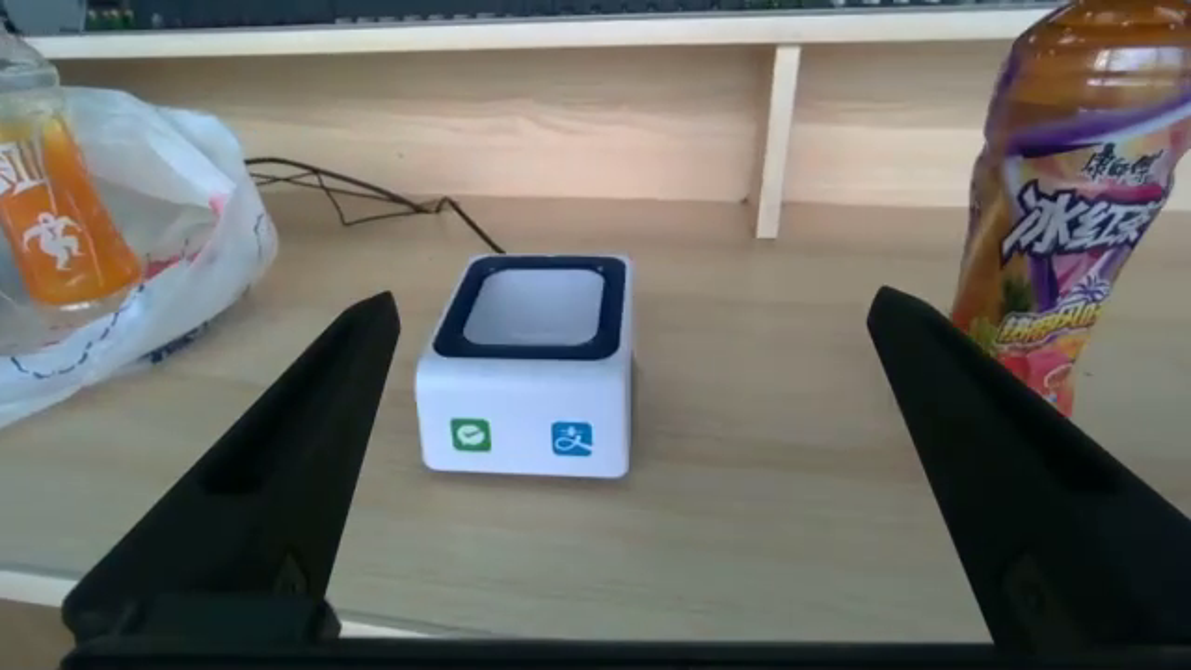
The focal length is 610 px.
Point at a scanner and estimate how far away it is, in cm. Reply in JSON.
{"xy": [527, 369], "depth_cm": 26.6}
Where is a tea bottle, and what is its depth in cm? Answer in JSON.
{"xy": [1063, 213], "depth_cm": 22.7}
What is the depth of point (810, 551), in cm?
25.7
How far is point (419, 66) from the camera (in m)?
0.618
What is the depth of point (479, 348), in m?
0.278
